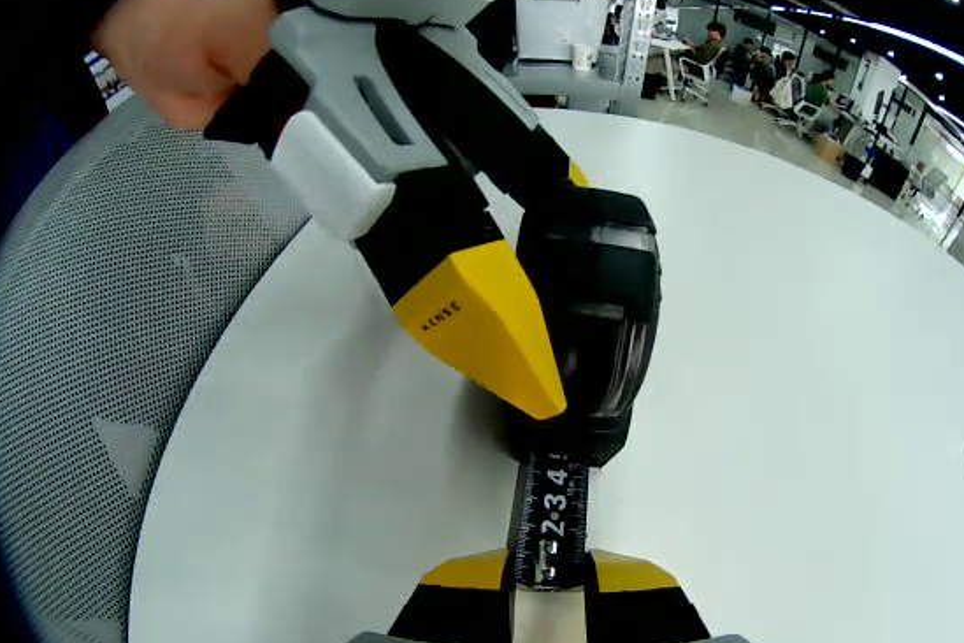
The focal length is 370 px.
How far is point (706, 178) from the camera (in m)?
0.300
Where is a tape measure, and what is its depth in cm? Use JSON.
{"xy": [550, 503], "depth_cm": 11.7}
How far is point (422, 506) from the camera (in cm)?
13.4
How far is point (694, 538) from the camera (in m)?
0.129
